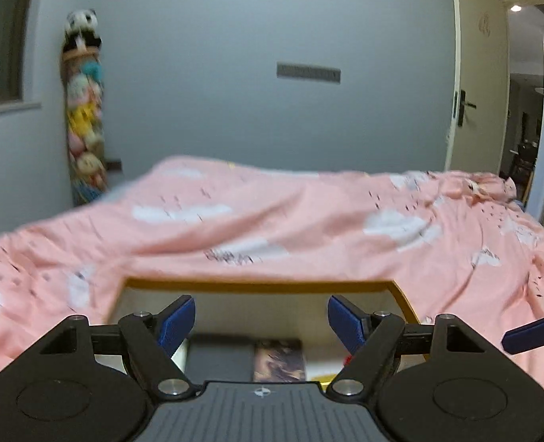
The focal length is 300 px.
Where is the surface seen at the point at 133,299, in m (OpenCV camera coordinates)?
(-0.150, 0.085, 0.290)

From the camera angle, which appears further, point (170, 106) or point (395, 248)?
point (170, 106)

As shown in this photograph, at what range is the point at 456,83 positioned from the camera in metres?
1.57

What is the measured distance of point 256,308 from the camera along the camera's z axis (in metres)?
0.31

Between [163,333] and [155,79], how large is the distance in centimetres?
200.5

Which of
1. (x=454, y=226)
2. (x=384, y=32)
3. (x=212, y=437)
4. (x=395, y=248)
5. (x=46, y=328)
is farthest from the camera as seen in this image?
(x=384, y=32)

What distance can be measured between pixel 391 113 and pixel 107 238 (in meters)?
1.94

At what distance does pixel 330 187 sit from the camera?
2.193ft

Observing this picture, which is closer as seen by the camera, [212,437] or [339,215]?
[212,437]

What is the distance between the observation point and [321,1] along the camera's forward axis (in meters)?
1.57

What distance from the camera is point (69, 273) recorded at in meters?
0.39

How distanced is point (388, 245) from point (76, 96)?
76.20 inches

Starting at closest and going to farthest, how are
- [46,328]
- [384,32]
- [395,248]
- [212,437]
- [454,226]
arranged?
[212,437] < [46,328] < [395,248] < [454,226] < [384,32]

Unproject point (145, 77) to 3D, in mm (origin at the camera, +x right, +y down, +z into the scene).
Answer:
(-831, -962, 1673)

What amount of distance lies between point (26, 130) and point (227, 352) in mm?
1712

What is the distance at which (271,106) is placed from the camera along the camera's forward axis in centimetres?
183.0

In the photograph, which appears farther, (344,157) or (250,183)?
(344,157)

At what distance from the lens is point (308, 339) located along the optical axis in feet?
1.13

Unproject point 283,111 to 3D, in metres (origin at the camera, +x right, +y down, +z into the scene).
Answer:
(0.077, -0.715, 1.847)

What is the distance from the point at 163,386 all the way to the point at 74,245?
0.52 m

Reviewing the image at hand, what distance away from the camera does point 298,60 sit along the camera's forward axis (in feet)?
5.68

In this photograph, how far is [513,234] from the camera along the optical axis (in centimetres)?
66.8

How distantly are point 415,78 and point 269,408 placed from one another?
2.24m
